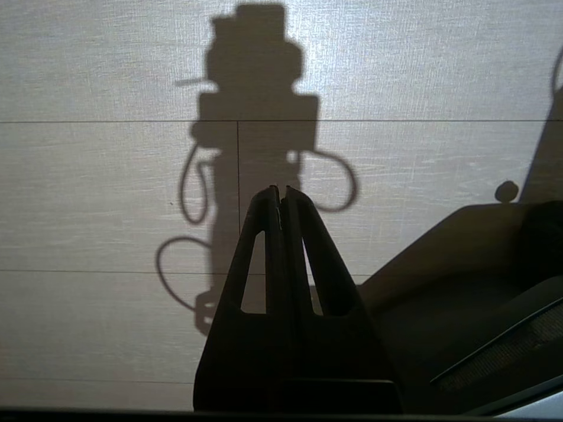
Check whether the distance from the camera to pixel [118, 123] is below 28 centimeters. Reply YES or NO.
NO
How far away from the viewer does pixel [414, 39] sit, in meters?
approximately 0.411 meters
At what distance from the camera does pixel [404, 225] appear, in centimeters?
approximately 49.1 centimeters
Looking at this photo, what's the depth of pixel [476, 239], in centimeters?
approximately 50.2 centimeters
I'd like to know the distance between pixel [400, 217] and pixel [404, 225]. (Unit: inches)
approximately 0.5 inches
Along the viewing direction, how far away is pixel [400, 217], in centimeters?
approximately 48.7 centimeters
